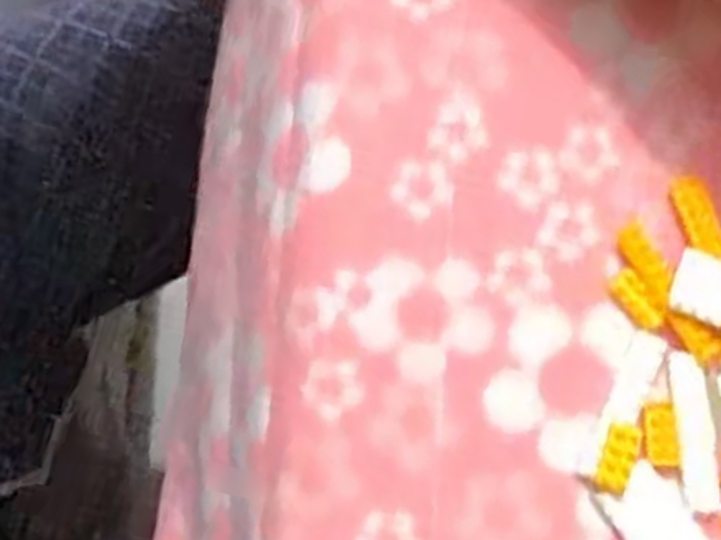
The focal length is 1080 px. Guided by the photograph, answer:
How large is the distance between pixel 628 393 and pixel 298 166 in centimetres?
10.5

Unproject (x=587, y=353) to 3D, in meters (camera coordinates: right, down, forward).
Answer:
(0.058, 0.021, 0.279)

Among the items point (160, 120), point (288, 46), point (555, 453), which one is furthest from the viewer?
point (160, 120)

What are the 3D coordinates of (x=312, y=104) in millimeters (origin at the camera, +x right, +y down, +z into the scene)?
(-13, -46, 301)

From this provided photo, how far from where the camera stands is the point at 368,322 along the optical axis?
28.0 centimetres

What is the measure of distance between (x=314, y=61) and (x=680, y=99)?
0.330 feet

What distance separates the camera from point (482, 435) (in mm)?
275

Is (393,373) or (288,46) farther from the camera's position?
(288,46)

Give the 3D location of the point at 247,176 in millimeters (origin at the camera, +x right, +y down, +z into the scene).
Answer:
(-35, -29, 335)

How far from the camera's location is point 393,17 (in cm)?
29.5

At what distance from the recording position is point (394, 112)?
29.1cm

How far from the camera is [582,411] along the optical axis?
0.276 meters

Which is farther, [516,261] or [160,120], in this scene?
[160,120]

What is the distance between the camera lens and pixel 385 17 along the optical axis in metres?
0.296

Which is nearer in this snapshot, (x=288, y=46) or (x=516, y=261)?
(x=516, y=261)

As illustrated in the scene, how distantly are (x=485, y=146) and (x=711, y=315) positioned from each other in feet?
0.237

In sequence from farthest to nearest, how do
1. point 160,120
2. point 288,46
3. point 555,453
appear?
point 160,120 → point 288,46 → point 555,453

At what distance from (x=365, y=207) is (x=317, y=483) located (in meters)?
0.072

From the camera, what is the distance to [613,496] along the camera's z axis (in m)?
0.271

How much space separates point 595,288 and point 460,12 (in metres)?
0.083

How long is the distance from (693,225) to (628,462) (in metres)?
0.064

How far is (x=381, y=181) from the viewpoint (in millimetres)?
287

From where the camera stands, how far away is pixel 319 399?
0.278 m
